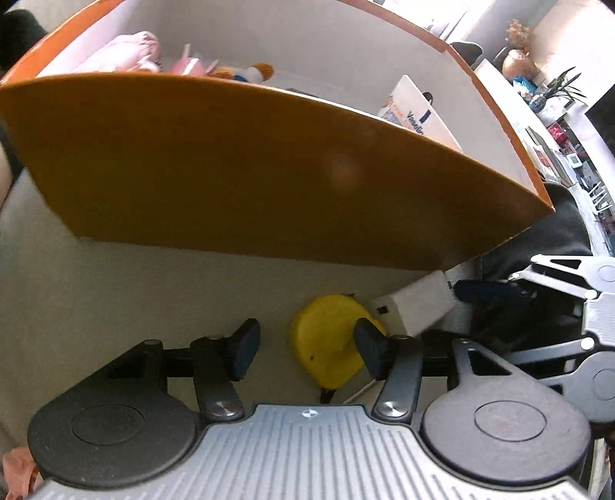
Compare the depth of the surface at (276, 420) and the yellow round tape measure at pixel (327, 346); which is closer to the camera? surface at (276, 420)
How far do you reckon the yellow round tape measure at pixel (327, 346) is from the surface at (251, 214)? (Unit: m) 0.084
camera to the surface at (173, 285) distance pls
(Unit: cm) 15.1
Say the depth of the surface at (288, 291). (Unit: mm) 175
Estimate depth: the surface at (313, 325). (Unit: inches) 6.2
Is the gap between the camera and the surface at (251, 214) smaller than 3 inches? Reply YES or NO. NO
